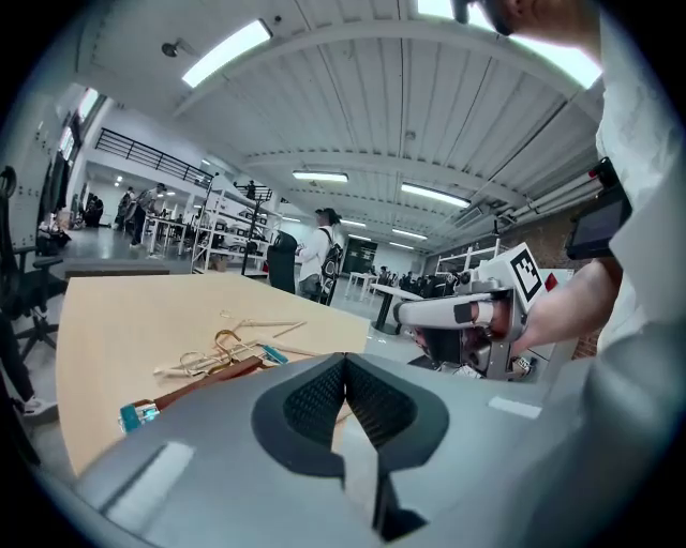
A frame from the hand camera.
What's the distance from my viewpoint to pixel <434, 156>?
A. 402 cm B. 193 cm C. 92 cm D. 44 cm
B. 193 cm

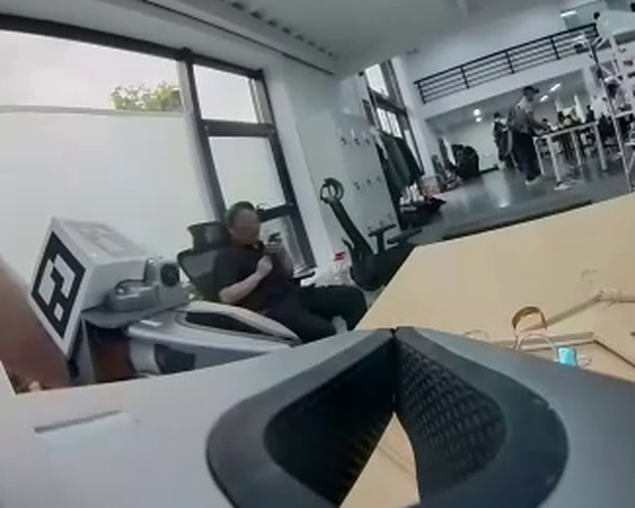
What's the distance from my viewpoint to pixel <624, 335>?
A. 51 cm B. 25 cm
B. 25 cm

